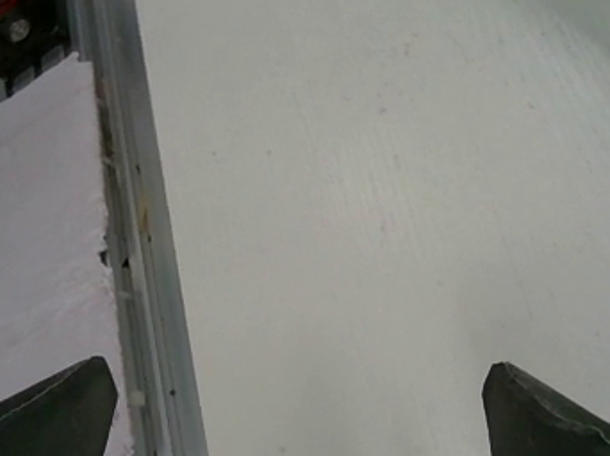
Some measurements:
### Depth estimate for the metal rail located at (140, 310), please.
Its depth is about 388 millimeters.

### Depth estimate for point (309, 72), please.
Its depth is about 381 millimeters.

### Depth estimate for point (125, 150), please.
Its depth is about 441 millimeters.

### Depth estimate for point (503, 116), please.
Its depth is about 312 millimeters.

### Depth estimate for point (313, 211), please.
Its depth is about 347 millimeters.

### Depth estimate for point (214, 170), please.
Its depth is about 393 millimeters.

